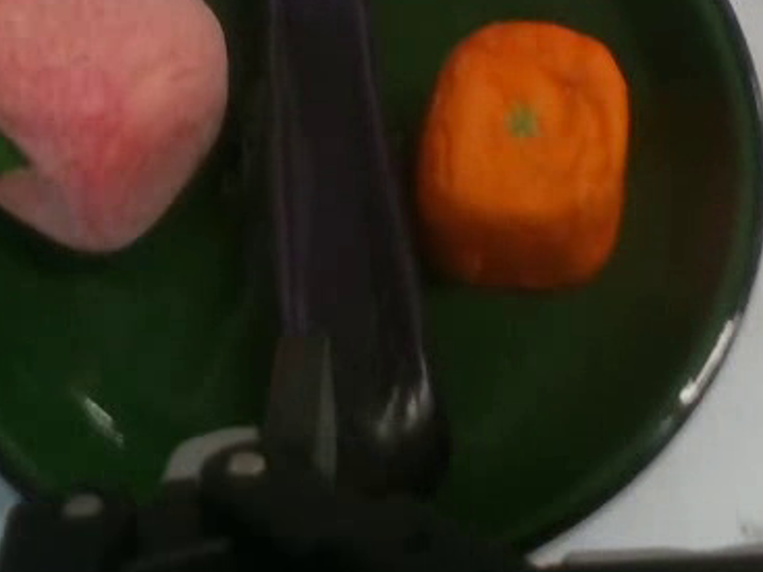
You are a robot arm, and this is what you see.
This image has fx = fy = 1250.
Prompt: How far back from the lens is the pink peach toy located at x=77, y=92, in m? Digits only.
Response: 0.293

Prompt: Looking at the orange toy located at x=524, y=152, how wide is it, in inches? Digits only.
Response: 2.0

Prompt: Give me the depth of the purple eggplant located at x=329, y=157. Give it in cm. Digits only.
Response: 32.0

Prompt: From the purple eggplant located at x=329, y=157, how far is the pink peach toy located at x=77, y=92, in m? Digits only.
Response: 0.065

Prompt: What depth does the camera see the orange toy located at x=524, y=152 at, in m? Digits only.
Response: 0.303

